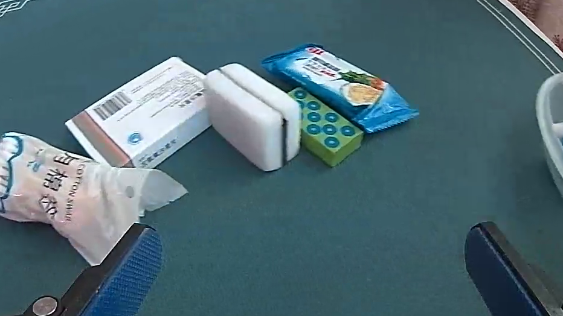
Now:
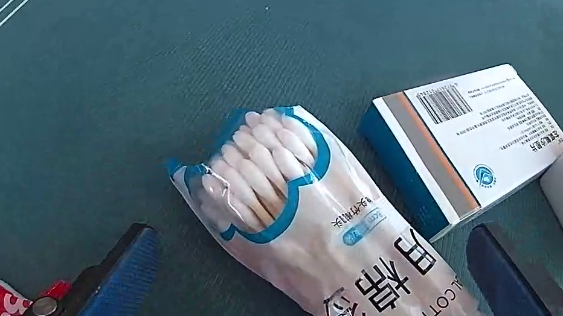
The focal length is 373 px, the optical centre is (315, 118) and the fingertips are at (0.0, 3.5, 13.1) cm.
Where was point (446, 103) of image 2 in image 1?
[112, 104]
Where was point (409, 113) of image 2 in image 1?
[86, 121]
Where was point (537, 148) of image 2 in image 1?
[185, 104]
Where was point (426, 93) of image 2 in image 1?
[99, 104]
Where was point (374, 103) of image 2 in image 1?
[65, 124]
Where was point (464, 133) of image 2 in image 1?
[123, 118]
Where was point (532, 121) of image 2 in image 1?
[185, 87]
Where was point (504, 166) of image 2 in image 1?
[152, 127]
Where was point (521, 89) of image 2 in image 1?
[180, 70]
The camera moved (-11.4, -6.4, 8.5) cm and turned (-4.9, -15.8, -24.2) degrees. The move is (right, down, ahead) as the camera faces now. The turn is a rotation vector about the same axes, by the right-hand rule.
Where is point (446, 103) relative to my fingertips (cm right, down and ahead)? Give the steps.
In image 1: (112, 104)
Lens distortion: too large to triangulate
Depth by eye ≈ 16.6 cm
Right of the camera ≈ 6.1 cm
Down from the camera ≈ -0.7 cm
From the fingertips = (right, down, depth) - fingertips = (6.1, -0.7, 16.6) - (0.0, 3.5, 13.1) = (6.1, -4.2, 3.5) cm
Between the fingers? no
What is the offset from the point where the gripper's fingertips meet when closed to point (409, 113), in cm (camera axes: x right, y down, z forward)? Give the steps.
In image 1: (86, 121)
Lens distortion: too large to triangulate
Depth by eye ≈ 15.8 cm
Right of the camera = (x - centre x) × depth / focal length = (409 - 315) × 15.8 / 373 = 4.0 cm
Down from the camera = (y - centre y) × depth / focal length = (113 - 118) × 15.8 / 373 = -0.2 cm
From the fingertips = (right, down, depth) - fingertips = (4.0, -0.2, 15.8) - (0.0, 3.5, 13.1) = (4.0, -3.7, 2.7) cm
Between the fingers? no
